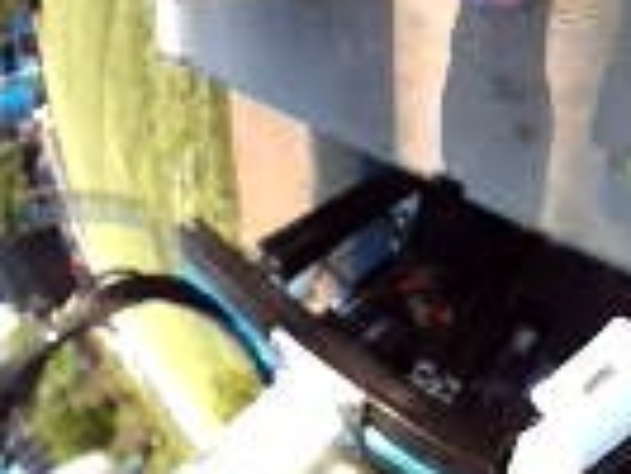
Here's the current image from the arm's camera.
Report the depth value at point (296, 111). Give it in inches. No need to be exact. 21 in
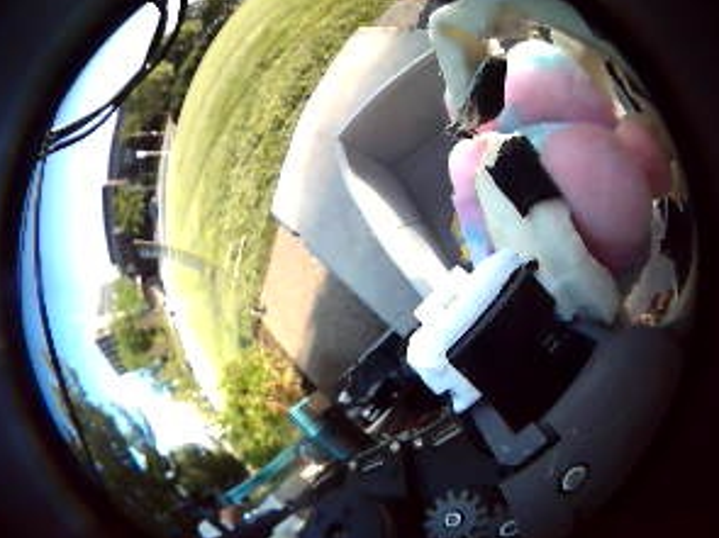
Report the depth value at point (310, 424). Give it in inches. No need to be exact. 13 in
